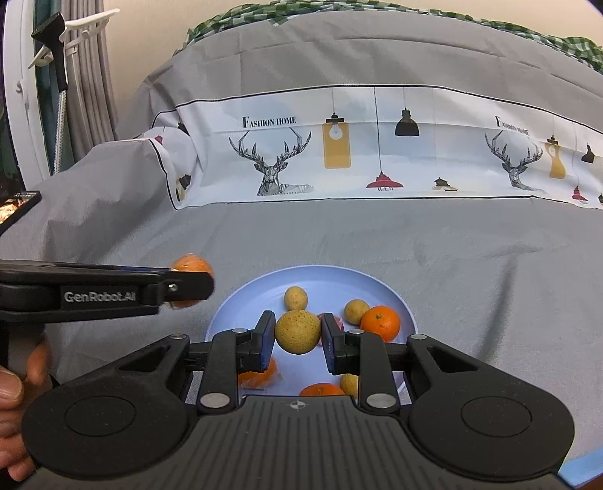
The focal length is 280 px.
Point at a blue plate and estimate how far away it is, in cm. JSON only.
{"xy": [329, 286], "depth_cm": 32.3}
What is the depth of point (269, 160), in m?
0.64
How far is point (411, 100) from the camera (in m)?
0.54
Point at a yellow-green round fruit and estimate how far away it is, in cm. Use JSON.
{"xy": [298, 327], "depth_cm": 12.7}
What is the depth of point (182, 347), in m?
0.08
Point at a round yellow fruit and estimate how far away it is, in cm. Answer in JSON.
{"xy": [357, 308], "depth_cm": 27.5}
